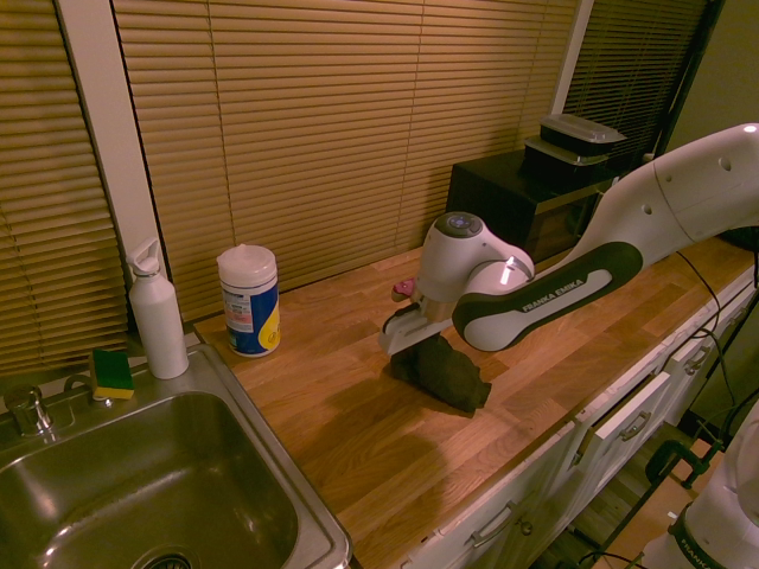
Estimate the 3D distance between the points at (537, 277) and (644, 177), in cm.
16.5
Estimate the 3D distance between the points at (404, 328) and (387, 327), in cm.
3.0
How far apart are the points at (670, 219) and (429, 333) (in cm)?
43.1
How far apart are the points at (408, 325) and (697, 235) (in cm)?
41.8
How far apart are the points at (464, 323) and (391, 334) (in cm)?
16.6
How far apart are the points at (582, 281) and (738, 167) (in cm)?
18.8
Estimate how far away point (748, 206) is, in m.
0.49
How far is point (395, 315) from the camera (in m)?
0.77
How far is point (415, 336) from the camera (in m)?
0.83
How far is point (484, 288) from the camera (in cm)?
65.9
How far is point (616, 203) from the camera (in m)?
0.56
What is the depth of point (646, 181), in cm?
54.0
